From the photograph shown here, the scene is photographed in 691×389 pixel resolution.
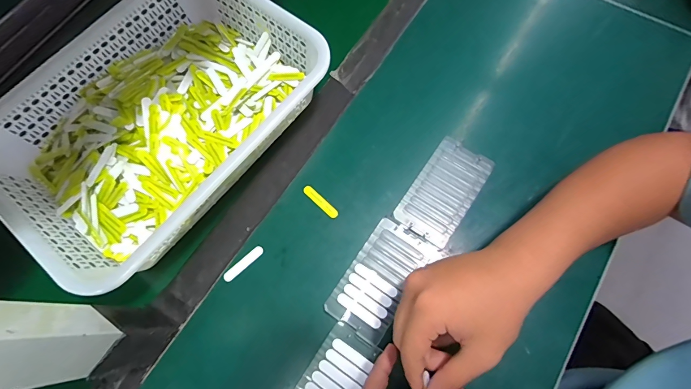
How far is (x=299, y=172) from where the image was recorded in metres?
0.427

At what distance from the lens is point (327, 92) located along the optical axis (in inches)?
18.00

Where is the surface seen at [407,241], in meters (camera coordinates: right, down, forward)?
(0.068, 0.052, 0.386)

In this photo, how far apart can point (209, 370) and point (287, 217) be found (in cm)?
17.6

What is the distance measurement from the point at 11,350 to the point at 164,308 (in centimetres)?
17.8

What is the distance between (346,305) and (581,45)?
0.470 meters

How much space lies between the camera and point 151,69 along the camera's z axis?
43.7cm

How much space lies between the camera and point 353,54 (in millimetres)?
478

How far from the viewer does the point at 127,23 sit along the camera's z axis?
43.8 cm

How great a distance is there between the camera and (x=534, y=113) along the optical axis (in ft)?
1.519

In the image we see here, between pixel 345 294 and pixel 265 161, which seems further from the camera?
pixel 265 161

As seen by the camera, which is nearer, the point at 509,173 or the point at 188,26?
the point at 509,173

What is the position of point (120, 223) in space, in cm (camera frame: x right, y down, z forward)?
(-25.2, 3.3, 39.2)

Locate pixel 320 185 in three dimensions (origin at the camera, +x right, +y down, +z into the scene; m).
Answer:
(-0.030, -0.010, 0.418)

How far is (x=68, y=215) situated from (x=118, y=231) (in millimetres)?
66

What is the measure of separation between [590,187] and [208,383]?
0.414m

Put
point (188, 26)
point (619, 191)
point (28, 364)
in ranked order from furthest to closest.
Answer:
point (188, 26) → point (619, 191) → point (28, 364)

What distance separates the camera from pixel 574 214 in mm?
310

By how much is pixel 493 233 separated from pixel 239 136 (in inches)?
12.20

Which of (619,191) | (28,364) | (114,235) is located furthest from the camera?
(114,235)

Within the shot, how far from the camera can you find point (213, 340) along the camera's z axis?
1.201 ft

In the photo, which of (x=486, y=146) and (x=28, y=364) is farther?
(x=486, y=146)

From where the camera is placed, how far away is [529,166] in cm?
42.0
